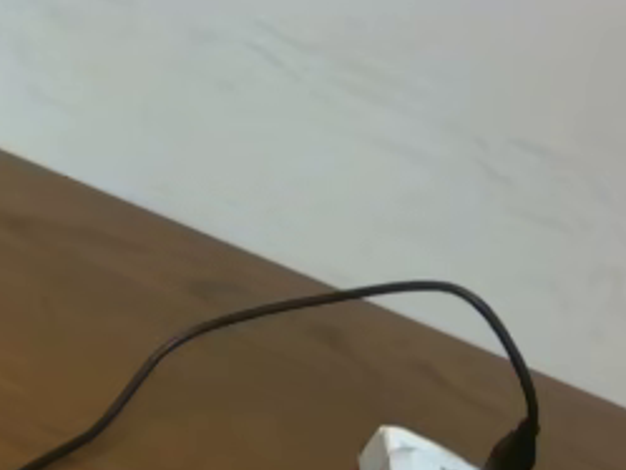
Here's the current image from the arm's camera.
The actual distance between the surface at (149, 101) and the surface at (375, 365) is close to two hundred forty millimetres.
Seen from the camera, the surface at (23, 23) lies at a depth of five hundred fifty-three millimetres.
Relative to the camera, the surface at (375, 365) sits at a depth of five hundred forty millimetres.
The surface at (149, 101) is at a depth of five hundred seventy-eight millimetres.
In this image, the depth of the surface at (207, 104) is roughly five hundred eighty-one millimetres.
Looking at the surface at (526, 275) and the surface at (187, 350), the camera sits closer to the surface at (187, 350).
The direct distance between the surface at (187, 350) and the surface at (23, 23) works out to two hundred sixty-seven millimetres.
